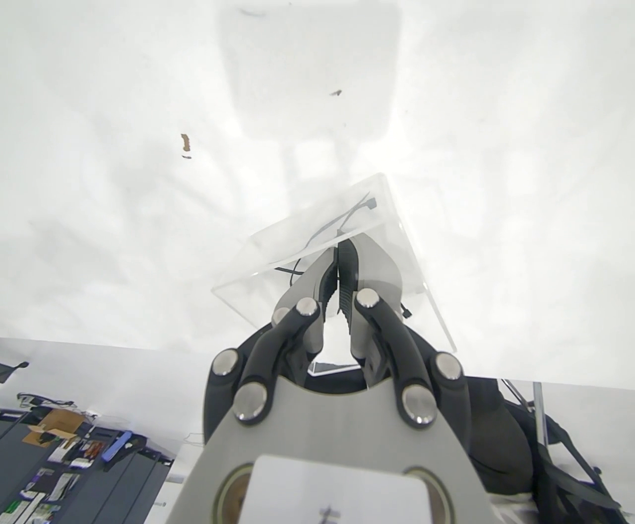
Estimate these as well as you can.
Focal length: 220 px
From the viewpoint of this photo, the spot at x=137, y=221 is fourteen centimetres away.
From the viewpoint of this photo, the spot at x=155, y=432 is three hundred thirty-six centimetres away.
From the viewpoint of this photo, the spot at x=441, y=346 is twenty centimetres away.
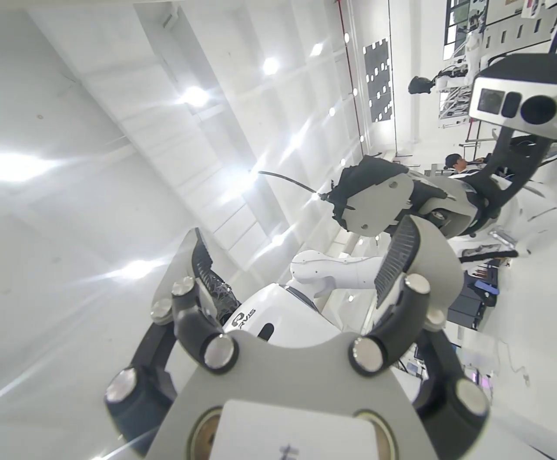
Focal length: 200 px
From the viewpoint of this photo, the spot at x=438, y=314 is seven centimetres away.
From the viewpoint of this photo, the spot at x=368, y=66 is six hundred thirty-nine centimetres away.
From the viewpoint of this photo, the spot at x=479, y=320 is four hundred thirty-five centimetres away.
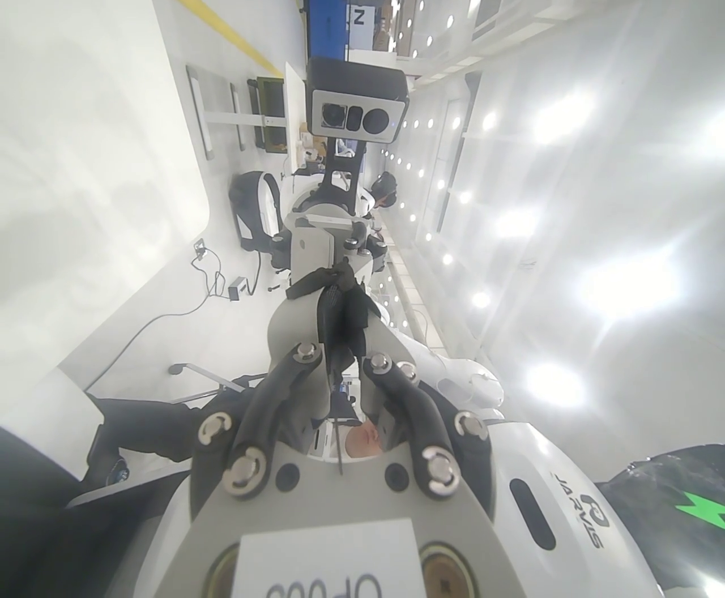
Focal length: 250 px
From the viewpoint of this photo, the spot at x=322, y=384 is ten centimetres away.
From the viewpoint of this photo, the spot at x=251, y=51 is two hundred forty-eight centimetres away.
From the viewpoint of this photo, the spot at x=636, y=308 is two hundred seventy-four centimetres away.
